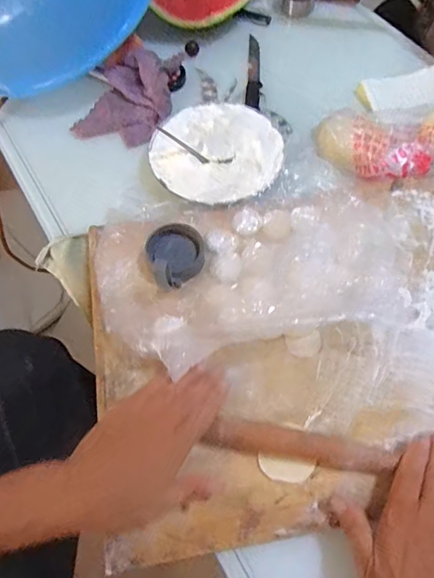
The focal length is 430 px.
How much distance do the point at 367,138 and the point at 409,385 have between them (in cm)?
35.0

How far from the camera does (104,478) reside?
0.37 metres

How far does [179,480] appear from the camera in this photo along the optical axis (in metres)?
0.39

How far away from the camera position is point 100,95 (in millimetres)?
718

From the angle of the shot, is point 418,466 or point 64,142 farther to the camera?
point 64,142

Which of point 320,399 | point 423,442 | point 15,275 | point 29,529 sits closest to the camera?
point 29,529

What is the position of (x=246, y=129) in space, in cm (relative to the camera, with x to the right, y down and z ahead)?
(4.3, -23.6, 63.9)

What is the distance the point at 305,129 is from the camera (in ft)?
2.32

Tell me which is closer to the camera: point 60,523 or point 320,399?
point 60,523

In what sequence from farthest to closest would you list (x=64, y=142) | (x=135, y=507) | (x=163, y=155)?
(x=64, y=142) → (x=163, y=155) → (x=135, y=507)

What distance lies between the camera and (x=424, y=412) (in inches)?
17.47

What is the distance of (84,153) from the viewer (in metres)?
0.71

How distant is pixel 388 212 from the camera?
22.33 inches

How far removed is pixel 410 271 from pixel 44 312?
2.908ft

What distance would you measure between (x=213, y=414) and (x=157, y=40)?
26.24 inches

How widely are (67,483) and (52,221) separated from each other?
429mm

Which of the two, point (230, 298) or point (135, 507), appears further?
point (230, 298)

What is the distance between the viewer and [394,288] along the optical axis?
51.3 cm

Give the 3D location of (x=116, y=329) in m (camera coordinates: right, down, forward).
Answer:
(-0.118, 0.048, 0.505)

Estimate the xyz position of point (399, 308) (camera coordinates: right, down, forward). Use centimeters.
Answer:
(21.3, 2.3, 49.8)

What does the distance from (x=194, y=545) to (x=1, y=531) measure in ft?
0.56

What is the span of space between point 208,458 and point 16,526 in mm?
182

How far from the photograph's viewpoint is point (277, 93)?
73.2cm
